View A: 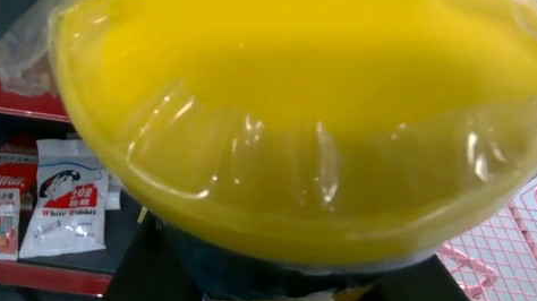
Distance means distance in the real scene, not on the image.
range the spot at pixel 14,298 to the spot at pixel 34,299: 52 mm
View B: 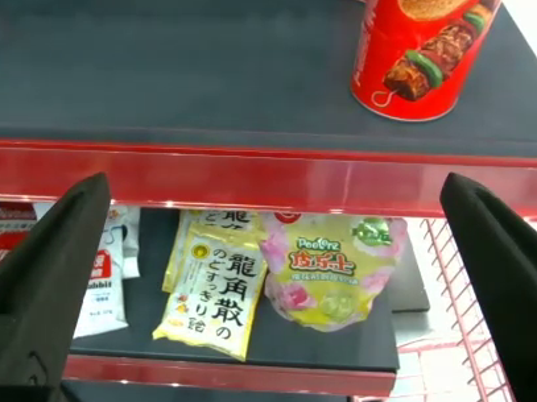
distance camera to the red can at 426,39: 221 mm
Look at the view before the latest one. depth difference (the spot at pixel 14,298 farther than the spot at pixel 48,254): 295 mm
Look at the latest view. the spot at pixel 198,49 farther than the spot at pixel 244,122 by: 54 mm
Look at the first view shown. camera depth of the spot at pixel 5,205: 592 mm
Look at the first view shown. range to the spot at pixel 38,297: 886 mm
